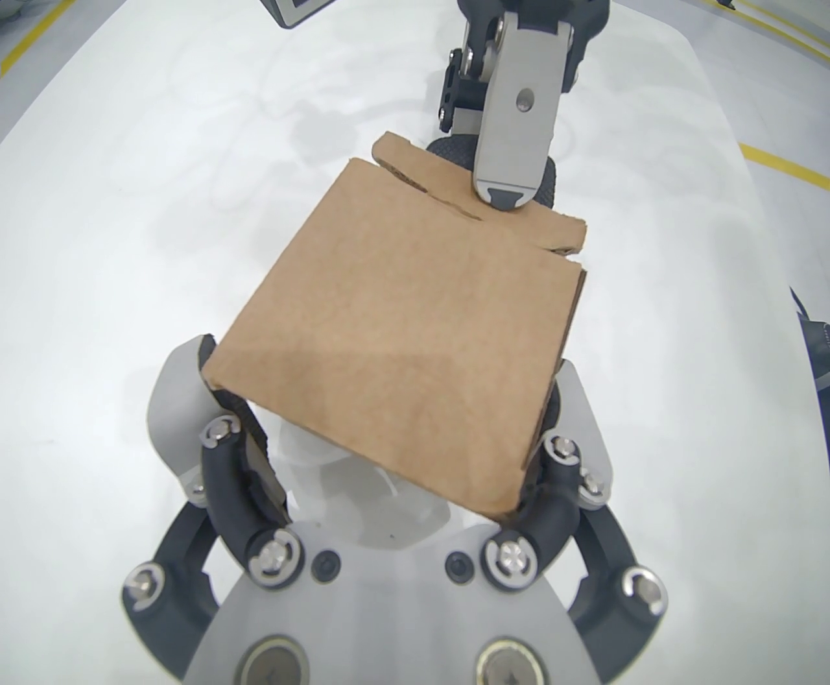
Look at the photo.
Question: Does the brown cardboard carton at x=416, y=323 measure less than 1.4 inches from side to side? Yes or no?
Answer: no

